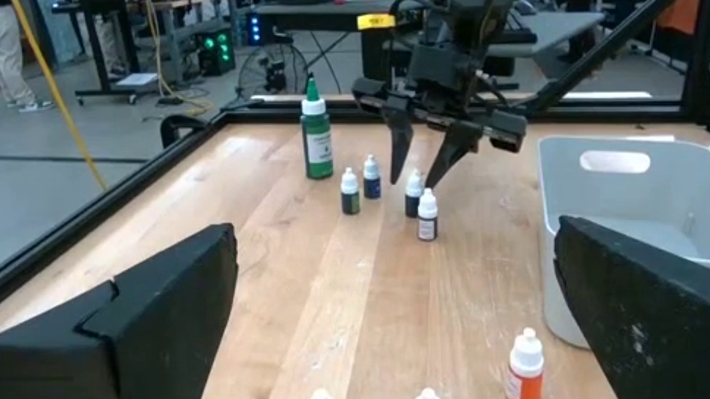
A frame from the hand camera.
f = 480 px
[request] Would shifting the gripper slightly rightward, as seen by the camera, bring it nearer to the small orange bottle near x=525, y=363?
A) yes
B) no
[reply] A
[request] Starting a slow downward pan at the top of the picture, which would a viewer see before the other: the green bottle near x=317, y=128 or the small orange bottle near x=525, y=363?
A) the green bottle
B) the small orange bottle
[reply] A
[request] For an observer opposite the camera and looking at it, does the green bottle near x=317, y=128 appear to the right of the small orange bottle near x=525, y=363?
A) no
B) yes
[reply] B
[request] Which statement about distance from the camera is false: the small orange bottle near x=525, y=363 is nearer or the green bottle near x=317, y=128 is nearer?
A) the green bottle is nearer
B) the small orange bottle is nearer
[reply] A
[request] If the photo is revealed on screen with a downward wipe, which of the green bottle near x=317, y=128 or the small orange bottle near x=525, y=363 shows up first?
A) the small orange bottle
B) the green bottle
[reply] B
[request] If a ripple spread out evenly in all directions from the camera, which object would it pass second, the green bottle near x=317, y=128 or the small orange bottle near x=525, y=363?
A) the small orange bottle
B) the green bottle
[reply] B
